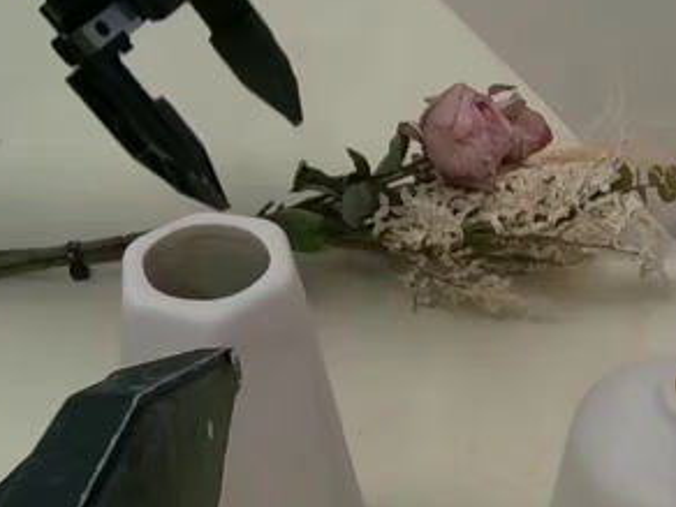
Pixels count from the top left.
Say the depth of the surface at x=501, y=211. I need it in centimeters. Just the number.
39.6
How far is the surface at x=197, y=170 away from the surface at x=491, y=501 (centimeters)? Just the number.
18.1
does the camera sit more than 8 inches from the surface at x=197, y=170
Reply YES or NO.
YES.
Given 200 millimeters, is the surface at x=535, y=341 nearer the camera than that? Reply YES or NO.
NO.
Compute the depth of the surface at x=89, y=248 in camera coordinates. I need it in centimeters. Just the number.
44.5
